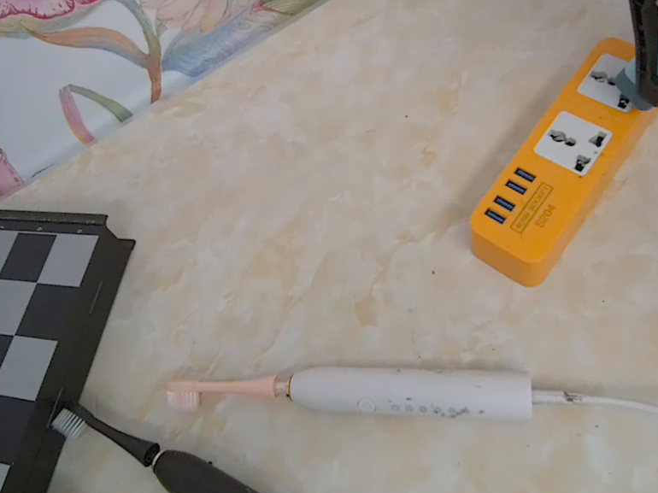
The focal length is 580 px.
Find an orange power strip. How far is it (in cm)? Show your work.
Position in the image: (539, 200)
Endpoints: (494, 268), (616, 87)
Apparent size = sqrt((616 - 494)^2 + (268 - 87)^2) = 218 px
True size ≈ 13.0 cm
Distance = focal length * true size / apparent size = 580 * 13.0 / 218 = 34.6 cm
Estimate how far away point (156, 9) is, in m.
0.47
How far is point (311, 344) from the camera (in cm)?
36.2
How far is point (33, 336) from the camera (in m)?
0.37
